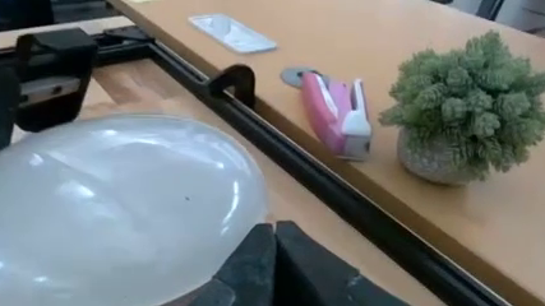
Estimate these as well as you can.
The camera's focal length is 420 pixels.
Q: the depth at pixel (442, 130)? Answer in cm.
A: I'd estimate 39.5 centimeters.
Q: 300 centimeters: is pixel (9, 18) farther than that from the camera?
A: No
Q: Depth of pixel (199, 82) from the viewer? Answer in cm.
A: Close to 52.1 centimeters.
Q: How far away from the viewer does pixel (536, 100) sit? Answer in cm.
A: It's 39.6 centimeters away.
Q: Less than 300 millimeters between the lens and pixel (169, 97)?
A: No
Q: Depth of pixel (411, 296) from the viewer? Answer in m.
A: Roughly 0.322 meters from the viewpoint.
